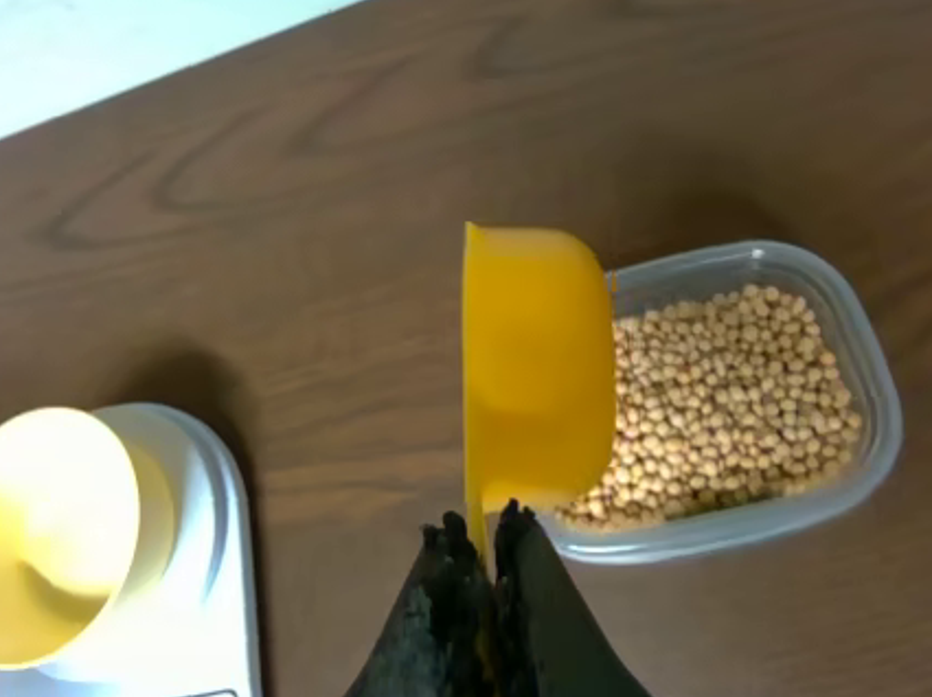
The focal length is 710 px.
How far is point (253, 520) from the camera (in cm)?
39.8
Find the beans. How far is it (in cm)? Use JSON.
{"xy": [733, 389], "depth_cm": 30.5}
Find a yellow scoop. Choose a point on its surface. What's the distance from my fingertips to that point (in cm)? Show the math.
Where the fingertips would meet: pixel (463, 592), depth ≈ 9.5 cm
Yellow scoop: pixel (536, 369), depth ≈ 10.5 cm
Forward = object depth - fingertip depth = 10.5 - 9.5 = 1.0 cm
Right of the fingertips ≈ 1.1 cm
Down from the fingertips ≈ -2.9 cm
Straight-line distance = sqrt(forward^2 + right^2 + down^2) = sqrt(1.0^2 + 1.1^2 + (-2.9)^2) = 3.3 cm
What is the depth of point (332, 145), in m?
0.471
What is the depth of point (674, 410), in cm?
30.4
